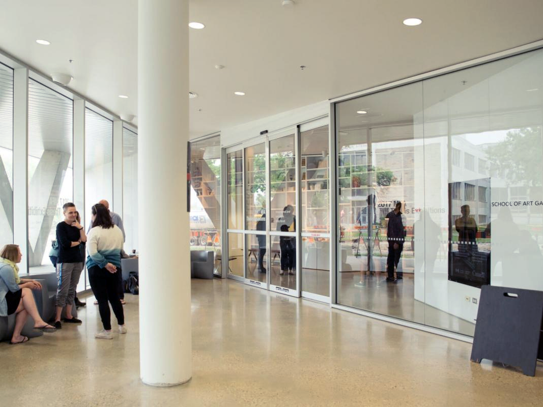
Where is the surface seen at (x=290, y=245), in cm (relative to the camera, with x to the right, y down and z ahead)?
(35, 78, 834)

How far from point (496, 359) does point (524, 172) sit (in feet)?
6.45

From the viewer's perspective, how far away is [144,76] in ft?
12.2

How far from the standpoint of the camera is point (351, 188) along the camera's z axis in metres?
6.88

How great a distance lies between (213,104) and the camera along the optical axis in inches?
302

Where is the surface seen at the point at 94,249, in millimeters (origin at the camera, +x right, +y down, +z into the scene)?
(-1974, 509, 5070)

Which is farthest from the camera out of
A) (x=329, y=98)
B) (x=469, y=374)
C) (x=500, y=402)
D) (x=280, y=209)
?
(x=280, y=209)

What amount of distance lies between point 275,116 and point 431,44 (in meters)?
4.05

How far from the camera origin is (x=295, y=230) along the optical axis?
8.18 m

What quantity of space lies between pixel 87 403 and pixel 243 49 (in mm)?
3790

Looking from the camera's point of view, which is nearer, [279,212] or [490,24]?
[490,24]

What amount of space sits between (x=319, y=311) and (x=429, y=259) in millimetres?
1939

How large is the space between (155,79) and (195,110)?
14.9ft

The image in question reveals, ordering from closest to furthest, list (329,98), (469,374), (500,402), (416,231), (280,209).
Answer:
(500,402) → (469,374) → (416,231) → (329,98) → (280,209)

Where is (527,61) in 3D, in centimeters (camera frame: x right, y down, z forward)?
(275, -153, 485)

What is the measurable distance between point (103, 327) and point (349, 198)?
387 centimetres

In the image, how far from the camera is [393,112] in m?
6.26

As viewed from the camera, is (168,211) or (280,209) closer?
(168,211)

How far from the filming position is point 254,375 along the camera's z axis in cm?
405

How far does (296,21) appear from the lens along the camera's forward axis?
4.36 meters

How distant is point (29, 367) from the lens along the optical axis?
14.0ft

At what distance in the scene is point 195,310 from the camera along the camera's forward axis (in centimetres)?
687

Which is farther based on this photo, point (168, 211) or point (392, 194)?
point (392, 194)
